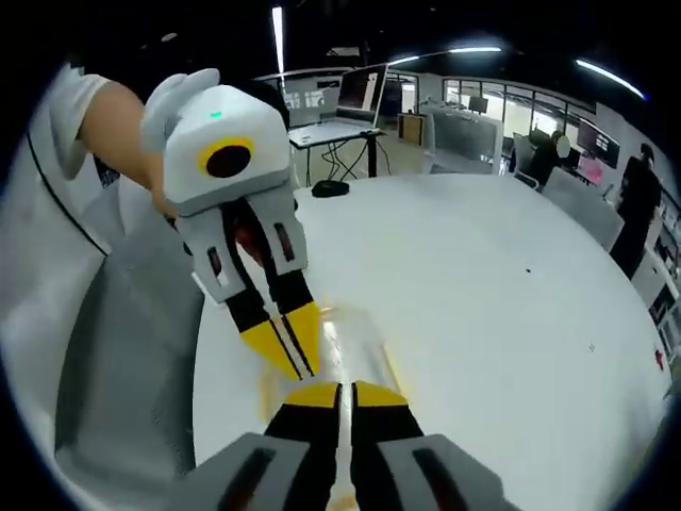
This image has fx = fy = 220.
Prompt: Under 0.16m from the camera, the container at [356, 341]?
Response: no

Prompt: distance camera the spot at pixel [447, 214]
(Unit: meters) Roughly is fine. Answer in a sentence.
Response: The range from the camera to the spot at pixel [447, 214] is 0.48m.

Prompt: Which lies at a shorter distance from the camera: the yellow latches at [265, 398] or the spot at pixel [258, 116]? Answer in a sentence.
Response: From the camera's viewpoint, the closer of the yellow latches at [265, 398] and the spot at pixel [258, 116] is the spot at pixel [258, 116].

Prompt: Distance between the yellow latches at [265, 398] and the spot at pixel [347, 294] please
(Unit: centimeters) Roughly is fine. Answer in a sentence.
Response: The distance separating the yellow latches at [265, 398] and the spot at pixel [347, 294] is roughly 18cm.

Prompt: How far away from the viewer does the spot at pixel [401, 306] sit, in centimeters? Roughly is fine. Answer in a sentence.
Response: The range from the camera to the spot at pixel [401, 306] is 30cm.

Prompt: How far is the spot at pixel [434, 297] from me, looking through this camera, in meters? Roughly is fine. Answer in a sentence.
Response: The spot at pixel [434, 297] has a depth from the camera of 0.31m.

